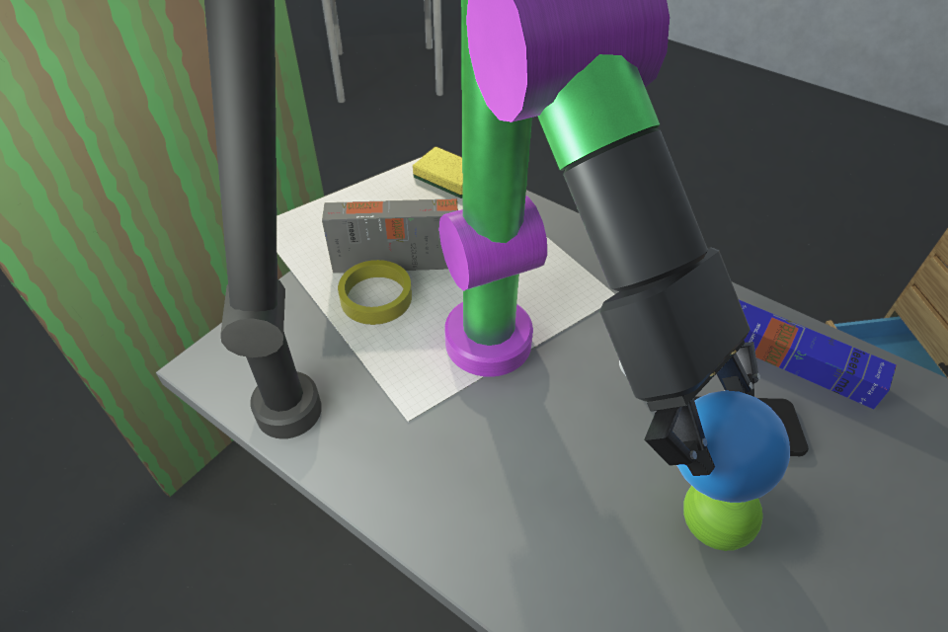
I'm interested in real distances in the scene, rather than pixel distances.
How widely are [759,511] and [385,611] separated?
0.904m

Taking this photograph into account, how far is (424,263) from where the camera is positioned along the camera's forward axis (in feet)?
2.931

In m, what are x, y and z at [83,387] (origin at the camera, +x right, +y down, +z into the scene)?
(-0.971, 0.178, 1.650)

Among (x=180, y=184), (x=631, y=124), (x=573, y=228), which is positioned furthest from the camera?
(x=180, y=184)

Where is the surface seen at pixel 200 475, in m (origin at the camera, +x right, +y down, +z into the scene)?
(-0.614, 0.359, 1.493)

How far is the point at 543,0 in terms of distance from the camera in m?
0.338

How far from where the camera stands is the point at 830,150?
235.5 cm

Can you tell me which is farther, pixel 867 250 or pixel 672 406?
pixel 867 250

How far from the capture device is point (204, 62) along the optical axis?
104.6 centimetres

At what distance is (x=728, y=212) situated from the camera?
83.52 inches

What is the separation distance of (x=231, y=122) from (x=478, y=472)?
1.392 ft

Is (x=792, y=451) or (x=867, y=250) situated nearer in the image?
(x=792, y=451)

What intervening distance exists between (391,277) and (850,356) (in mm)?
566

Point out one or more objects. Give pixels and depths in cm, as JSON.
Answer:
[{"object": "box", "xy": [386, 232], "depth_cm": 84.9}]

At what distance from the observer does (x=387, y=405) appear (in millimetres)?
760

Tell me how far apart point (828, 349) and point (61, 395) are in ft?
5.492

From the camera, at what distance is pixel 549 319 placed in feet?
2.776

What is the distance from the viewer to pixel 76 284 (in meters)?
1.039
